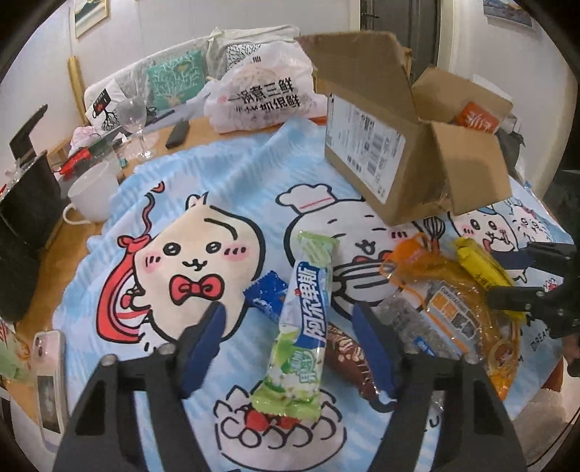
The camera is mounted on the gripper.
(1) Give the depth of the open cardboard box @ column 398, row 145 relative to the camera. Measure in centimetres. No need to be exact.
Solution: 15 cm.
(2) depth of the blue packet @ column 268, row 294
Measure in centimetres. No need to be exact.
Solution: 15 cm.
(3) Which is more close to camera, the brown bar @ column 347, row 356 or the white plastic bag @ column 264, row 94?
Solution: The brown bar.
